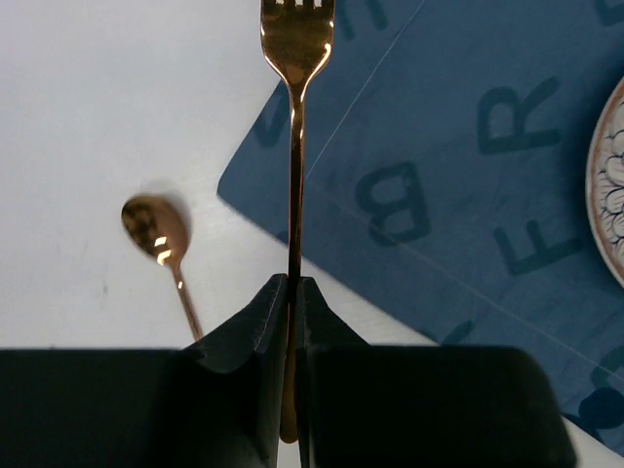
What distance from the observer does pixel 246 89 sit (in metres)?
0.261

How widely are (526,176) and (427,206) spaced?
7.2 centimetres

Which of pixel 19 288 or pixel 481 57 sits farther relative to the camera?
pixel 19 288

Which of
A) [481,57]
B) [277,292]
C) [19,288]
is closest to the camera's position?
[277,292]

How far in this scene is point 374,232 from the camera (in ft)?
0.881

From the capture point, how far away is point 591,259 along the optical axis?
0.873 feet

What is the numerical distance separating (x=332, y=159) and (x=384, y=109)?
1.92 inches

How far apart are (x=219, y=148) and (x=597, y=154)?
0.242 meters

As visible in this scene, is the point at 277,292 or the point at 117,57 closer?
the point at 277,292

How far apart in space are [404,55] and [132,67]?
0.187 meters

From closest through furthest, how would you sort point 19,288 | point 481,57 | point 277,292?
point 277,292 < point 481,57 < point 19,288

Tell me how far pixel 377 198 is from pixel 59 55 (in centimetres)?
24.3

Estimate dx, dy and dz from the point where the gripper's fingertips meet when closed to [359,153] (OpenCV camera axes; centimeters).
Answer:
(4.1, -7.7, 11.4)

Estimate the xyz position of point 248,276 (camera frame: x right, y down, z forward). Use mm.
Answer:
(-43, 26, 275)

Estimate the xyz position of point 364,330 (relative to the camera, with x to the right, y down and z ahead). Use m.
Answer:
(0.041, 0.065, 0.277)

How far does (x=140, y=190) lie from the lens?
27.0cm

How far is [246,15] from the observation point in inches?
10.10

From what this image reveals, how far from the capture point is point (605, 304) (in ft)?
0.882

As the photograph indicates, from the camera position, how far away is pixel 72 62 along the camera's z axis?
0.860 feet

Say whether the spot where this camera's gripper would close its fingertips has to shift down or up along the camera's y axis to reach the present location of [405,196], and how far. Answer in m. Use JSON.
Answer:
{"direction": "up", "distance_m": 0.047}

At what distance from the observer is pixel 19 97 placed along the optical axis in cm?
26.5

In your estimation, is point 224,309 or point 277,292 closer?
point 277,292

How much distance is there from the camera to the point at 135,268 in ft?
0.905

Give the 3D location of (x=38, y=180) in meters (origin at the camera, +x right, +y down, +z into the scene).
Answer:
(-0.194, -0.043, 0.271)

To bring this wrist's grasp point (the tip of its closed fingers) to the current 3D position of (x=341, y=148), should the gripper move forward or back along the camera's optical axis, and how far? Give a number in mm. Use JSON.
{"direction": "forward", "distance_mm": 114}

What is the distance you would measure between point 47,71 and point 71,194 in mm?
86

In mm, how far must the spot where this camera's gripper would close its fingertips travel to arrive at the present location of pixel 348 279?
128
